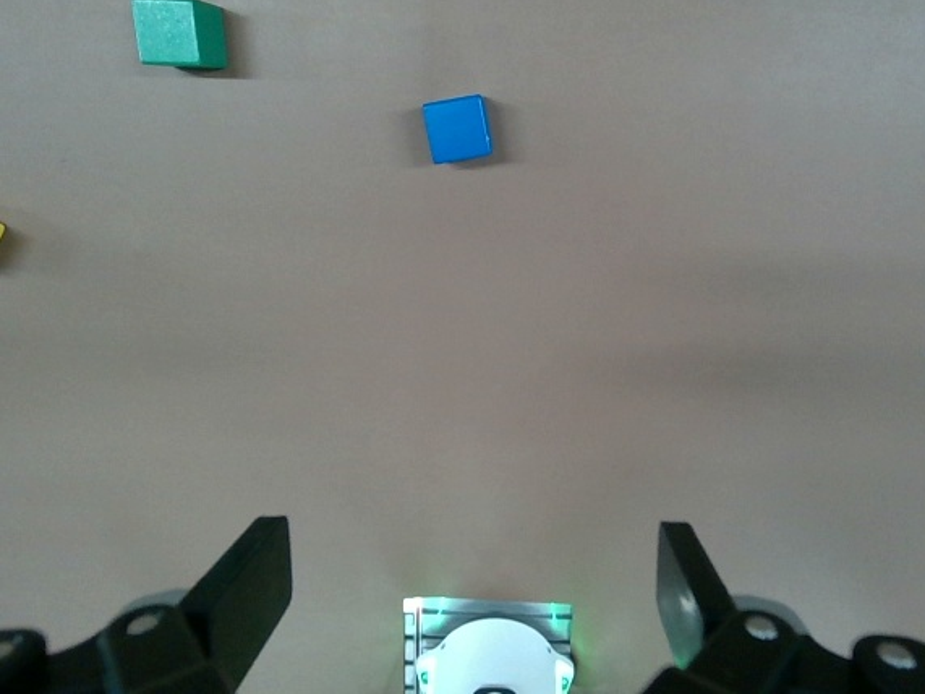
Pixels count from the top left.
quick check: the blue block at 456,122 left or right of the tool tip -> Left.
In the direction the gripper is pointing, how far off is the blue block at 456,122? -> 37.4 centimetres.
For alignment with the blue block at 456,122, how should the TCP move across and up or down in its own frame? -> Left: 4.0 centimetres, up: 17.0 centimetres.
